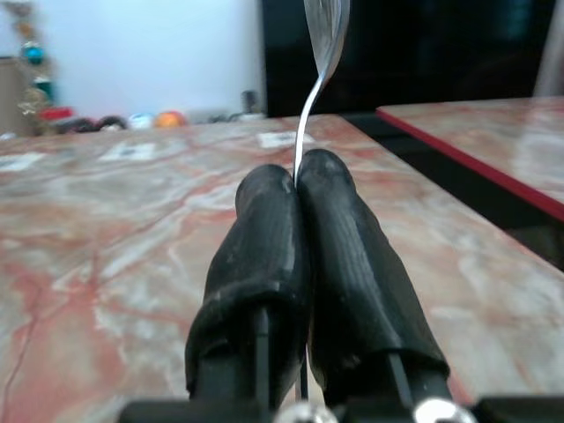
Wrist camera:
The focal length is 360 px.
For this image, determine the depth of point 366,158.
582 mm
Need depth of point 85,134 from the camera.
857 mm
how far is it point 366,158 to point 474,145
179 mm
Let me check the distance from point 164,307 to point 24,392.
93 mm
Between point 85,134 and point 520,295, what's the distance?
918 mm
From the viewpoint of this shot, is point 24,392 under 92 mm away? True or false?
false
